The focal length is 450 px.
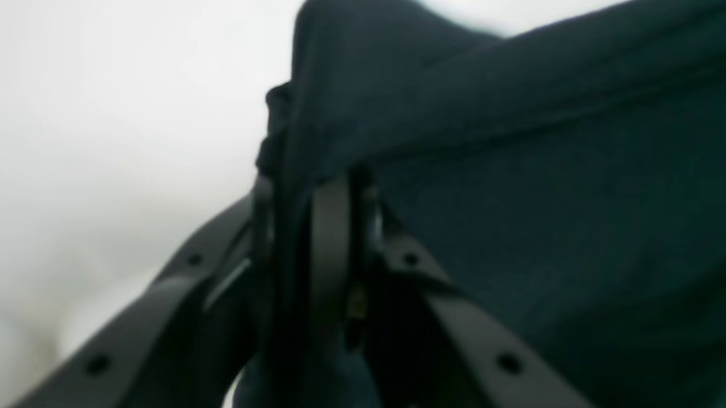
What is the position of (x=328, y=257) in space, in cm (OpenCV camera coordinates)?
(-0.7, 1.1, 9.4)

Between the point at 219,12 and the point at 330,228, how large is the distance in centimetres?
42.5

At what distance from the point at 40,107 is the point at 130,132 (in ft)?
0.307

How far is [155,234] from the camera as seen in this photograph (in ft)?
2.027

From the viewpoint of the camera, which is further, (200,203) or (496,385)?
(200,203)

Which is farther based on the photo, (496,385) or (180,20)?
(180,20)

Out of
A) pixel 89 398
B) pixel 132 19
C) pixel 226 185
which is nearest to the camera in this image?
pixel 89 398

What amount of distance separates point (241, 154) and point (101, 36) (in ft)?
0.668

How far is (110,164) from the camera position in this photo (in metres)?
0.523

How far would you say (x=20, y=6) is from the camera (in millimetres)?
386

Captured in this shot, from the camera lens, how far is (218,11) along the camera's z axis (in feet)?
1.456

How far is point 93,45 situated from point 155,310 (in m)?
0.462

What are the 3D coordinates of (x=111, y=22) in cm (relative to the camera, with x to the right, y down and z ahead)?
(-24.6, -17.8, 41.9)

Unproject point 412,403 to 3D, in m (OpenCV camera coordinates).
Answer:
(0.009, 0.036, 0.083)

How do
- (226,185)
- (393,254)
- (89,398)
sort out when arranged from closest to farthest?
(89,398), (393,254), (226,185)

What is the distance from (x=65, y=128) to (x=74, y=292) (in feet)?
0.988

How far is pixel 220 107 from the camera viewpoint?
0.510 meters

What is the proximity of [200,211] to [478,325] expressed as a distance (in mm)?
584

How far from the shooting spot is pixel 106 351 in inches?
2.40

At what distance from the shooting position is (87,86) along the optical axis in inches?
17.66

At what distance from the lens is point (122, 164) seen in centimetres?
52.9

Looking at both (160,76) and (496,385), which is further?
(160,76)

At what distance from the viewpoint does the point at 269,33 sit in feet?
1.556
